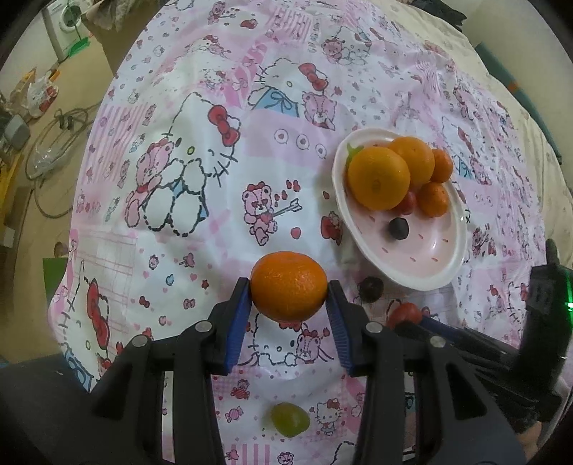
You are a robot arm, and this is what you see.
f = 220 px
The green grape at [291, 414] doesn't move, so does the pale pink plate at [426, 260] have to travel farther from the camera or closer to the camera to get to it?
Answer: Closer.
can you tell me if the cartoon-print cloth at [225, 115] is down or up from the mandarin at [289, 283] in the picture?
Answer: Up.
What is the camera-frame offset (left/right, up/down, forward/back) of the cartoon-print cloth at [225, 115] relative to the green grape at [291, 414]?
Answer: Left 64 mm / up 255 mm / forward 64 mm.
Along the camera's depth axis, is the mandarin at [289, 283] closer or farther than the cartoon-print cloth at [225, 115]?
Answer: Closer.
